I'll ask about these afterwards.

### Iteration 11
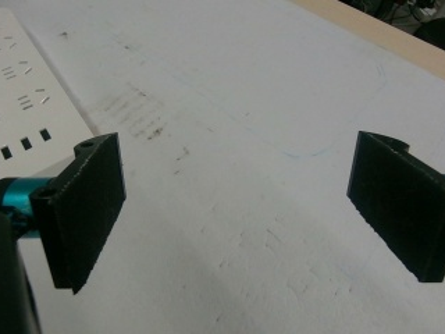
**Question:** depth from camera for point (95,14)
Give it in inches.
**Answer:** 13.6 in

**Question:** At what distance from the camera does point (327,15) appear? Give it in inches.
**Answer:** 14.4 in

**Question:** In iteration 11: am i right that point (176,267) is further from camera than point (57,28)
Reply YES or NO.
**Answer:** NO

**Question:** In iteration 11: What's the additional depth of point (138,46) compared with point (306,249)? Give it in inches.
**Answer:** 4.2 in


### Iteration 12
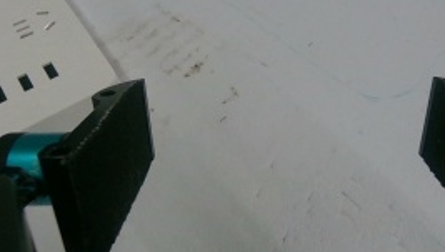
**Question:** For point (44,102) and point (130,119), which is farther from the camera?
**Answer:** point (44,102)


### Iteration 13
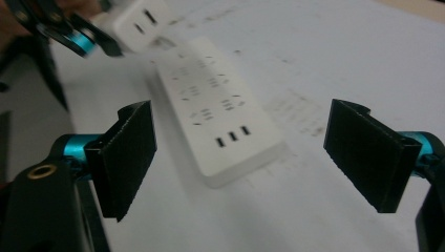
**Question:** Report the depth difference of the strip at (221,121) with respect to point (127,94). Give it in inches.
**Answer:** -3.9 in

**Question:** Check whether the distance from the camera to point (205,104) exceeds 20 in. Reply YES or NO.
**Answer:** NO

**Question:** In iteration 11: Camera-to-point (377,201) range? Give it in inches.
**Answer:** 3.9 in

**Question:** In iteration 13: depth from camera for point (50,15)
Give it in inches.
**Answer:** 6.9 in

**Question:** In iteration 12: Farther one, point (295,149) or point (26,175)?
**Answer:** point (295,149)

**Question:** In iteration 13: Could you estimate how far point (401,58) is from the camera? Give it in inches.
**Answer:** 11.3 in

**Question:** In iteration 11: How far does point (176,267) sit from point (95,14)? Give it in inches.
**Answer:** 12.2 in

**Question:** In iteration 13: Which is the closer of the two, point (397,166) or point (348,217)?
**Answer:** point (397,166)

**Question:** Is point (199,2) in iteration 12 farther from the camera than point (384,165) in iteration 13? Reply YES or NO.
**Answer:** YES

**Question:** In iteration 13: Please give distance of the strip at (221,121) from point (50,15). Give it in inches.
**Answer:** 6.6 in

